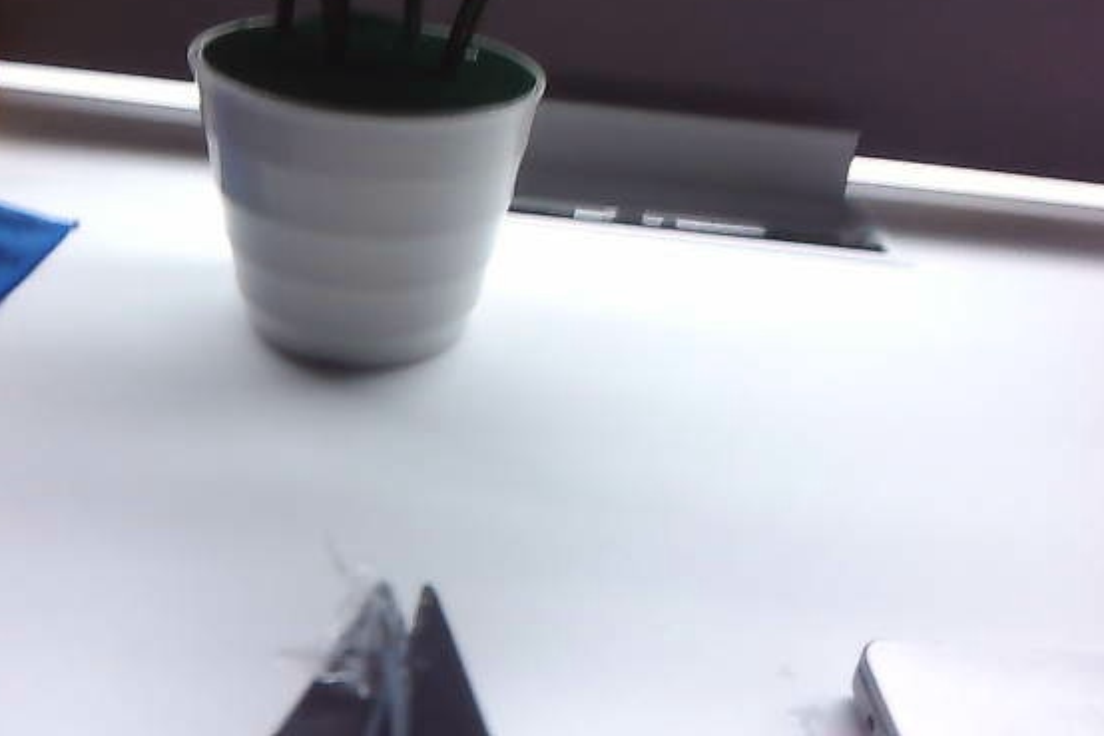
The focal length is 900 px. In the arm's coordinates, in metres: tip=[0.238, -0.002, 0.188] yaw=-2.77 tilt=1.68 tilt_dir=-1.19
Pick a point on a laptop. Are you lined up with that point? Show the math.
Laptop: pixel (983, 687)
Where the gripper would land, going straight down: below the image
Gap right in the image ≈ 0.171 m
Gap up in the image ≈ 0.132 m
Image right, in the arm's axes = (cos(yaw), sin(yaw)) = (cos(-2.77), sin(-2.77)) = (-0.932, -0.363)
Image up, in the arm's axes = (-sin(yaw), cos(yaw)) = (0.363, -0.932)
Move = gap right × image right + gap up × image up = 0.171 × (-0.932, -0.363) + 0.132 × (0.363, -0.932) = (-0.111, -0.185) m
Goal = tip + move = (0.238, -0.002) + (-0.111, -0.185) = (0.127, -0.187) m
Length of the move = √((-0.111)² + (-0.185)²) = 0.216 m
Lined up (within 0.02 m)? 0.216 ≥ 0.02, so no
